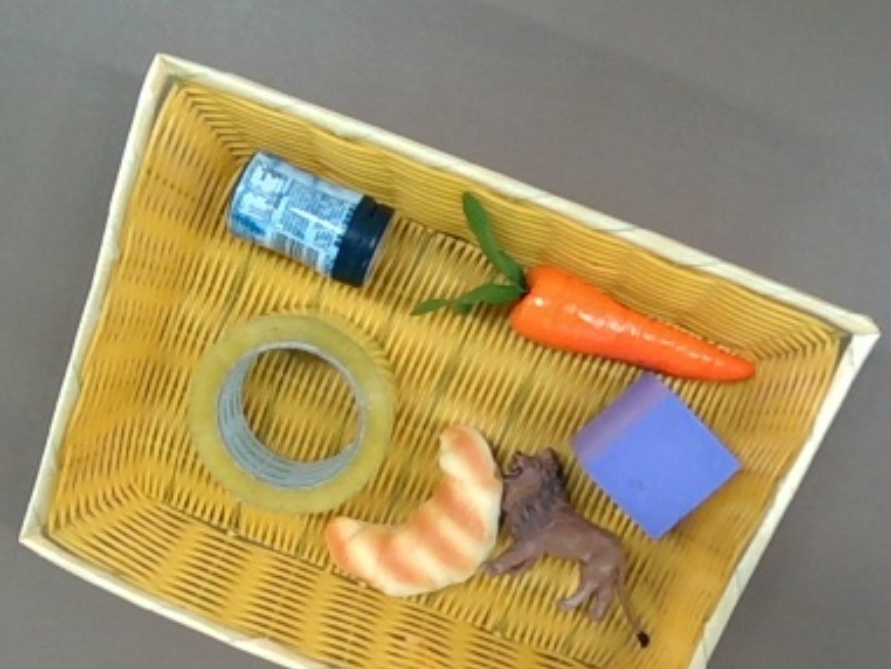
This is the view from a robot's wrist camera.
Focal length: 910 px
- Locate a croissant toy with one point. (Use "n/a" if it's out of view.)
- (412, 527)
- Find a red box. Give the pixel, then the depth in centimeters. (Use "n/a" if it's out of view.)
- n/a
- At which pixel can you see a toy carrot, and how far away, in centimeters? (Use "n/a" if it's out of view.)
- (618, 321), 49 cm
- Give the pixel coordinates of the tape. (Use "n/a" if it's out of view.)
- (293, 412)
